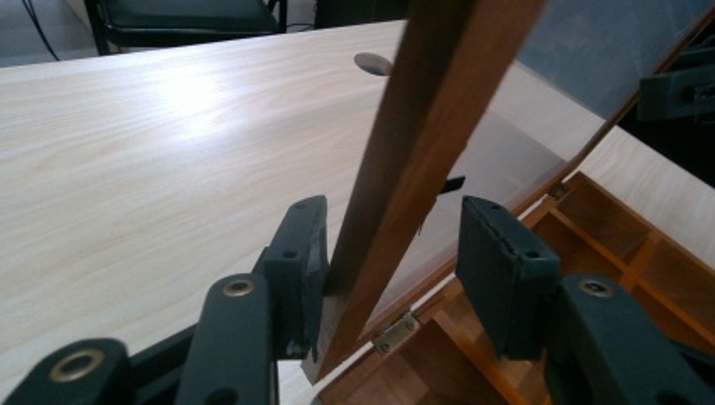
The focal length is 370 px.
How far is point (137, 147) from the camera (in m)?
0.256
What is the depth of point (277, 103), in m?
0.329
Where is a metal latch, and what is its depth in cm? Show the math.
Pixel: (398, 333)
Endpoints: (378, 350), (415, 317)
Apparent size = √((415 - 378)² + (350 - 317)²) = 50 px
Real size ≈ 2.3 cm
Distance from the camera = focal length · real size / apparent size = 370 · 2.3 / 50 = 17.0 cm
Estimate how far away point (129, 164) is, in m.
0.245
